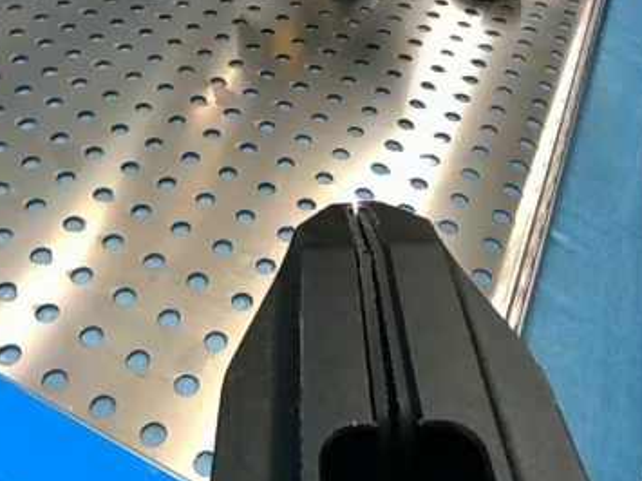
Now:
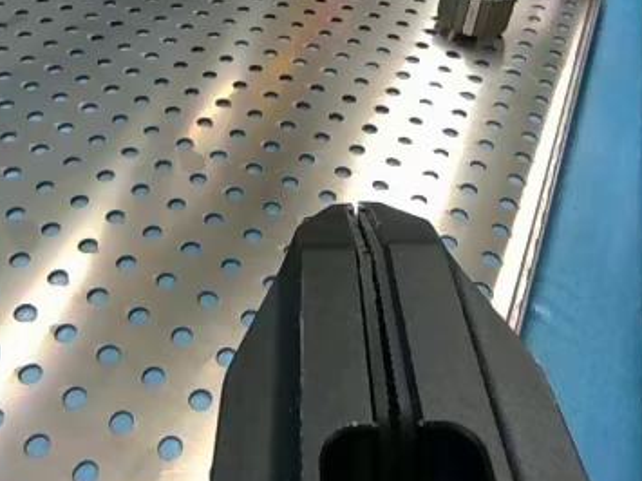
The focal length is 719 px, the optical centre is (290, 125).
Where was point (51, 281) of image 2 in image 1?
[97, 197]
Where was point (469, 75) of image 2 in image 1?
[487, 30]
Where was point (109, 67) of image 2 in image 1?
[142, 13]
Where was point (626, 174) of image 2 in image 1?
[638, 121]
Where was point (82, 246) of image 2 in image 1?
[124, 169]
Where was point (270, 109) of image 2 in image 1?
[297, 55]
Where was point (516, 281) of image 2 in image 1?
[535, 209]
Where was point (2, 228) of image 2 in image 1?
[48, 151]
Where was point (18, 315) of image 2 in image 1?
[68, 226]
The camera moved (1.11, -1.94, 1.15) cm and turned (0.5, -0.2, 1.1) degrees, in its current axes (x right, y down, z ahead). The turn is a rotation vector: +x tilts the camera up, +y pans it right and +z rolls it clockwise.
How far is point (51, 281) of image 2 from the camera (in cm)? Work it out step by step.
Match in image 1: (97, 197)
Lens distortion: small
Corrected for the turn = (97, 197) rotated by (-0.5, 0.2, -1.1) degrees = (101, 207)
Parallax in y = 207 - 281 = -74 px
Pixels from centre = 207 - 125 = 82 px
Depth = (focal length * move down - pixels from centre * move ahead) / parallax = (719 * (-1.94) - 82 * 1.15) / (-74) = (-1394.86 - 94.3) / (-74) = -1489.16 / (-74) = 20.1 cm
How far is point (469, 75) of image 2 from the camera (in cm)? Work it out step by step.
Match in image 1: (487, 30)
Lens distortion: small
Corrected for the turn = (487, 30) rotated by (-0.5, 0.2, -1.1) degrees = (488, 33)
Parallax in y = 33 - 75 = -42 px
Pixels from centre = 33 - 125 = -92 px
Depth = (focal length * move down - pixels from centre * move ahead) / parallax = (719 * (-1.94) - (-92) * 1.15) / (-42) = (-1394.86 - (-105.8)) / (-42) = -1289.06 / (-42) = 30.7 cm
